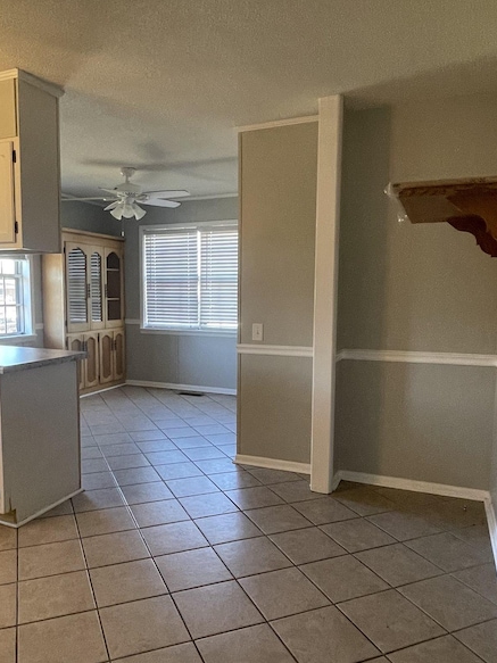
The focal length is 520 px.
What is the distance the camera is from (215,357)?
21.3ft

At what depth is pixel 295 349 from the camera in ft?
12.0

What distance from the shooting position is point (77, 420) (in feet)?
10.7

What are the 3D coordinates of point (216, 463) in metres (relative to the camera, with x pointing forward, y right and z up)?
(3.92, -0.25, -1.02)

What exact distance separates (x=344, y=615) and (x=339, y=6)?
251 cm

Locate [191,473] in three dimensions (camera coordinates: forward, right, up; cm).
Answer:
(371, -42, -104)

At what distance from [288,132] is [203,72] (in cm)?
95

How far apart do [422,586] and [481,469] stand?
1.19m

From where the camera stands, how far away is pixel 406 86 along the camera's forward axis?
10.1 ft

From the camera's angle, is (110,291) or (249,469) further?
(110,291)

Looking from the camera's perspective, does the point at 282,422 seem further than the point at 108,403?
No

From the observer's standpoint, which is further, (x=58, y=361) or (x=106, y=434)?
(x=106, y=434)

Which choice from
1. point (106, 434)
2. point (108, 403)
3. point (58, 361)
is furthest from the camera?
point (108, 403)

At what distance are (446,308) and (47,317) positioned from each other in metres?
4.44

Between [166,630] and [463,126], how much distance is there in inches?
124

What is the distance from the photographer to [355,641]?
1.97m

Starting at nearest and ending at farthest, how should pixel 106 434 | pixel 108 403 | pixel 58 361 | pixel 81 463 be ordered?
pixel 58 361 < pixel 81 463 < pixel 106 434 < pixel 108 403

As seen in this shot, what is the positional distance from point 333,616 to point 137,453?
7.85 ft

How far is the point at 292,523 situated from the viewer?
294 centimetres

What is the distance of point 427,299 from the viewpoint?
133 inches

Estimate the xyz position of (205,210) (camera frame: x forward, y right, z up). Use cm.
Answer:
(640, -55, 148)

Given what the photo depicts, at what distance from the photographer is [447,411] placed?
11.0 ft

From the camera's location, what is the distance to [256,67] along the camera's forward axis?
276 centimetres
